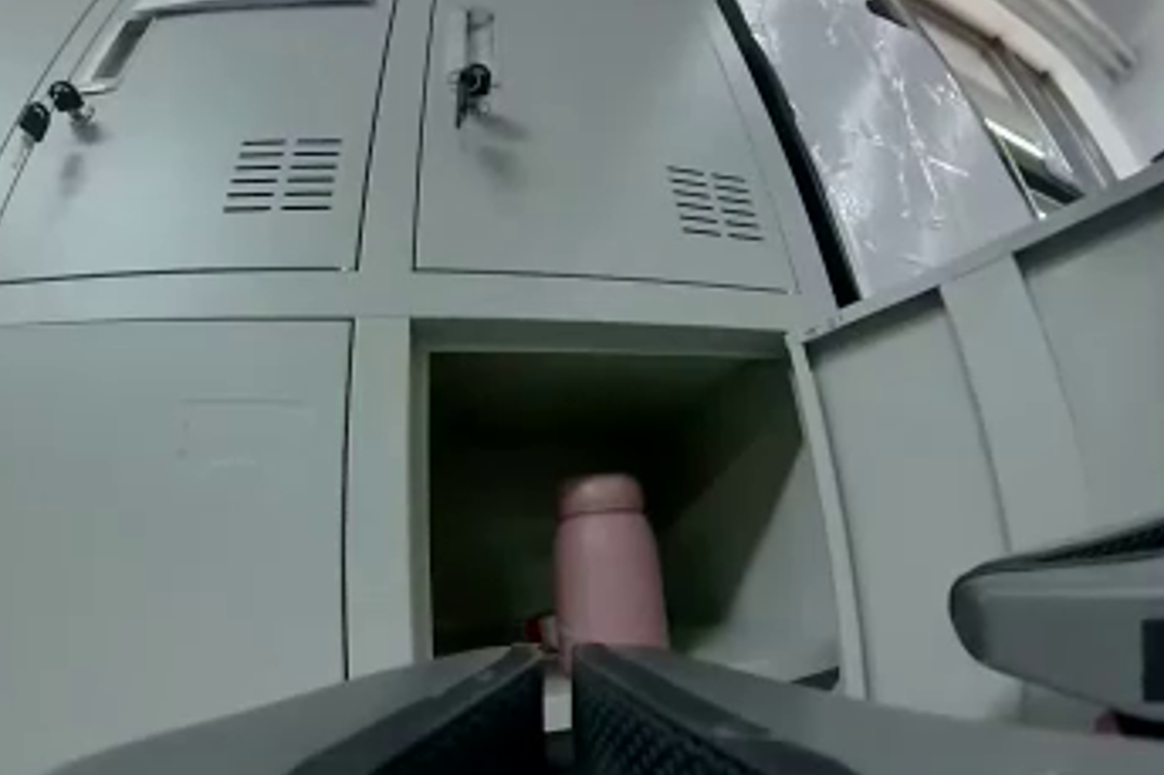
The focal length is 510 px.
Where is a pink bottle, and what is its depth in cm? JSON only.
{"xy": [610, 563], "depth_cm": 33.1}
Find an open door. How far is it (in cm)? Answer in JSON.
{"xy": [1006, 417], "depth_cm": 20.8}
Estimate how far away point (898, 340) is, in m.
0.27
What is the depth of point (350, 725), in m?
0.07
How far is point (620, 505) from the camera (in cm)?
34.6
